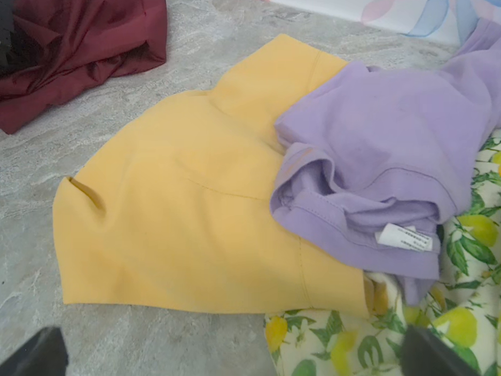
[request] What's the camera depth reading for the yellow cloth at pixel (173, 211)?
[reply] 9.9 inches
